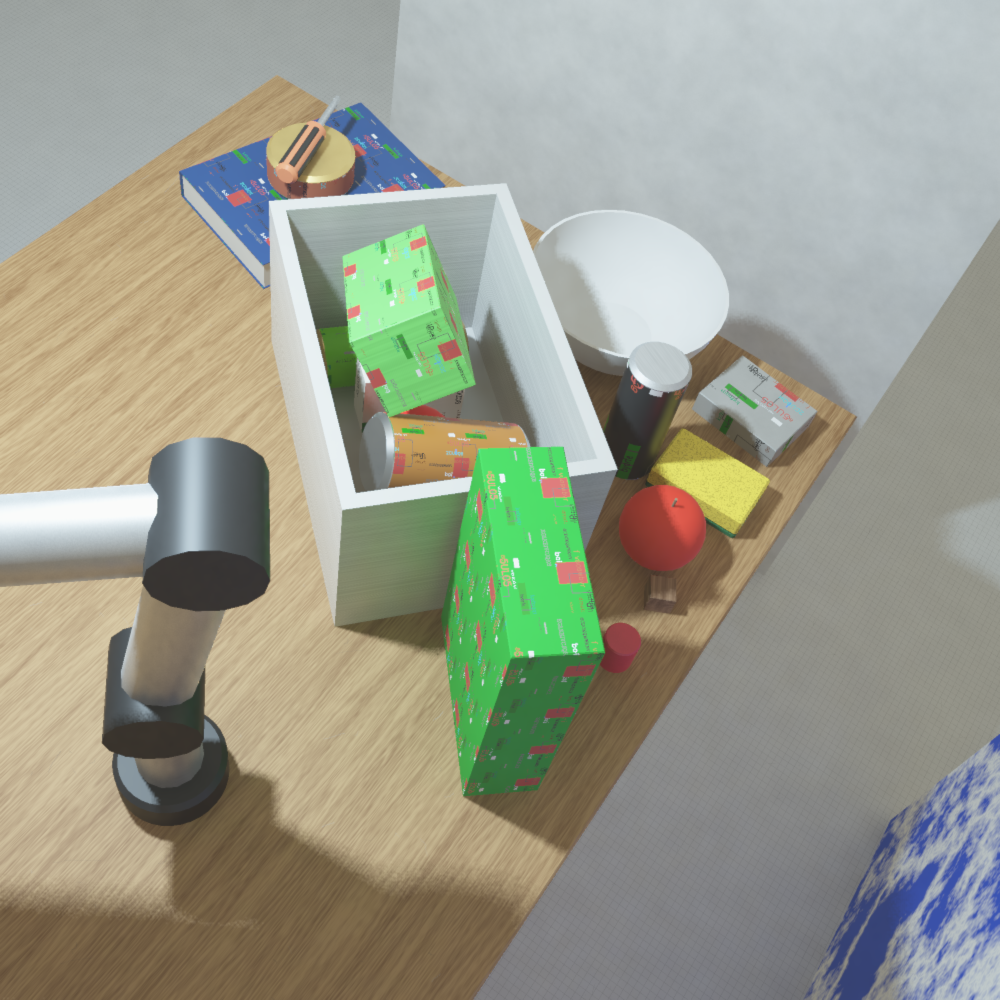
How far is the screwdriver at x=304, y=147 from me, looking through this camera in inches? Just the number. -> 43.5
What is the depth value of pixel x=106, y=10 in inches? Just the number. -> 90.3
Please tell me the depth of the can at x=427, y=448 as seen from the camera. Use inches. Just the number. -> 34.7
